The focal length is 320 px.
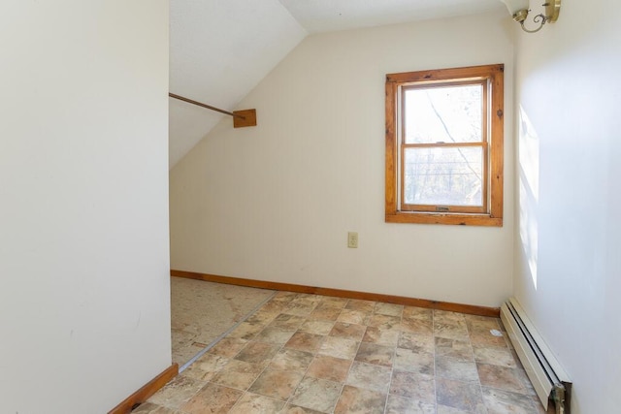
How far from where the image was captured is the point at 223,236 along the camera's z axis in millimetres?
3068

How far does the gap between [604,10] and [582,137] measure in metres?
0.41

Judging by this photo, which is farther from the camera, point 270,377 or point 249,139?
point 249,139

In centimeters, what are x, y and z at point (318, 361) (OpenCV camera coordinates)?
(4, 84, 176)

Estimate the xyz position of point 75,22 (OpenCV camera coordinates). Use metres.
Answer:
(-0.81, -0.63, 1.12)

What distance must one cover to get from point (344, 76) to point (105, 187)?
195cm

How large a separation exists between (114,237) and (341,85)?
6.46 feet

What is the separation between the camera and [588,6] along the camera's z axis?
3.73 ft

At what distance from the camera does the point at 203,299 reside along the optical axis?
269cm

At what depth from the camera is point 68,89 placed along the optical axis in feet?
3.63

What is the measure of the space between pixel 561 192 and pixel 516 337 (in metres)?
0.92

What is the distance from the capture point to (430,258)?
96.6 inches

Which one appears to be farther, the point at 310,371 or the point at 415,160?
the point at 415,160

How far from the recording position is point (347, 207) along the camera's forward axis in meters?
2.63

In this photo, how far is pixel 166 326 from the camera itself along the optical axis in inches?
62.3

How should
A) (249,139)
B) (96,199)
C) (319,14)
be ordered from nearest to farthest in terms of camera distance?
(96,199) < (319,14) < (249,139)

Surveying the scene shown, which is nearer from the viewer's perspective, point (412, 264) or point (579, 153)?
point (579, 153)

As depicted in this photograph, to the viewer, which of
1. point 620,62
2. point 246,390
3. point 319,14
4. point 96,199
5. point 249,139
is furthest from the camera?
point 249,139

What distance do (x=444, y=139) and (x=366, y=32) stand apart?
1021mm

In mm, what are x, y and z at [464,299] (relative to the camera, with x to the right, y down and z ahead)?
(1134, 680, 2395)

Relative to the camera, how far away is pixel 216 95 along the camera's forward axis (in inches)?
104

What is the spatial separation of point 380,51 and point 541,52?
112cm

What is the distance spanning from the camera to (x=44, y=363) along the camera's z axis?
3.50ft
